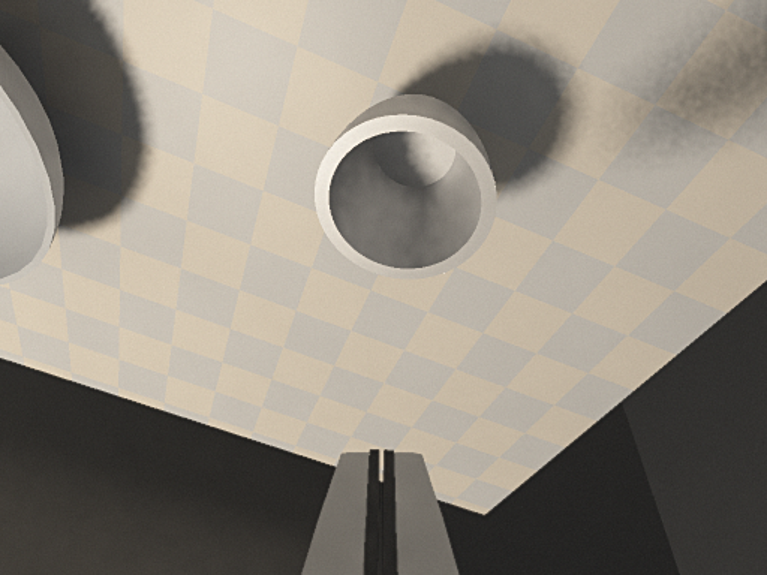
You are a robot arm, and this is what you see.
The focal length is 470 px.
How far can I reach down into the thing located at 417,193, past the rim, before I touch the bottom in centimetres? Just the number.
4.8

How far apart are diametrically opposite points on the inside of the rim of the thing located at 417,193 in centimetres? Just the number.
4.9

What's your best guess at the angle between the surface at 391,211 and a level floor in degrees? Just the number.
77

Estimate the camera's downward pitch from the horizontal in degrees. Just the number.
51

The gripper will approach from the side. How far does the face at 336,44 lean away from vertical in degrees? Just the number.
90

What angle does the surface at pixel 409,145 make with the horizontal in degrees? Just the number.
0

